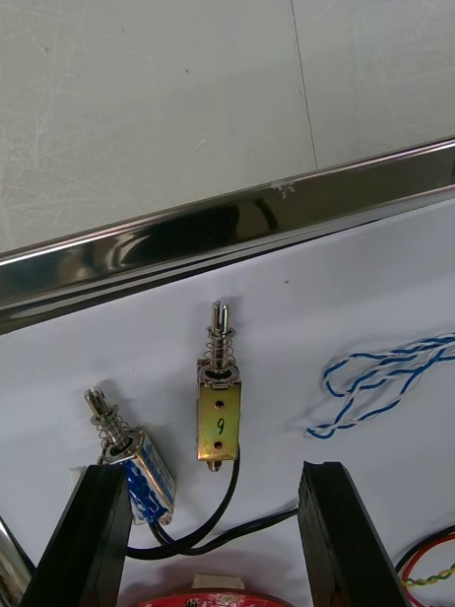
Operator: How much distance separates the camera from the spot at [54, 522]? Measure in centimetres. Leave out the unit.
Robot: 14.7
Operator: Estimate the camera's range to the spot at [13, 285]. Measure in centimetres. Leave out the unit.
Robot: 8.8
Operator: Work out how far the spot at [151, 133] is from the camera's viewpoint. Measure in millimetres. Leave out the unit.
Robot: 109
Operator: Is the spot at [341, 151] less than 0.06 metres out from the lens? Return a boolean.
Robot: false
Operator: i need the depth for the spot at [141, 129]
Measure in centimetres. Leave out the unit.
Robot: 10.9
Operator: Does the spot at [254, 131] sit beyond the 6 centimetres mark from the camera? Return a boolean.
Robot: true
